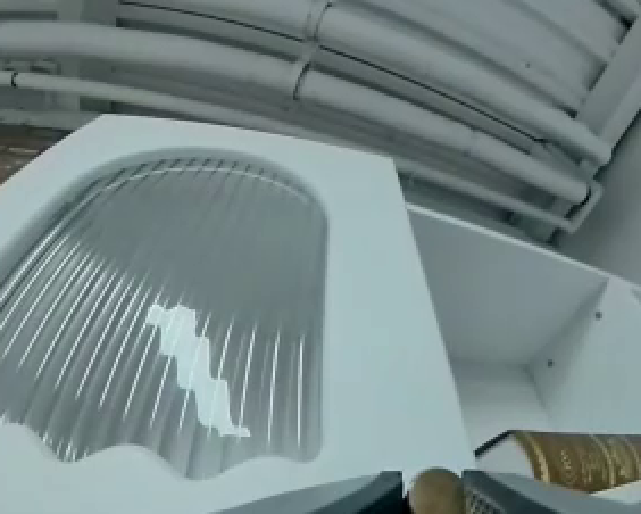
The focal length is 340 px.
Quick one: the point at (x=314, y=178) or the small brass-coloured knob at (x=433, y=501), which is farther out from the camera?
The point at (x=314, y=178)
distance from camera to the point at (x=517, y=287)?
425 mm
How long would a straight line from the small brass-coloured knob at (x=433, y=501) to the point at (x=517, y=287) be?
413 mm
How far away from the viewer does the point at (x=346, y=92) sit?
868 mm
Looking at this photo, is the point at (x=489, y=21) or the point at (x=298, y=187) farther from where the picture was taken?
The point at (x=489, y=21)
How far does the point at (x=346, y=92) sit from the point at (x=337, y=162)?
684 mm
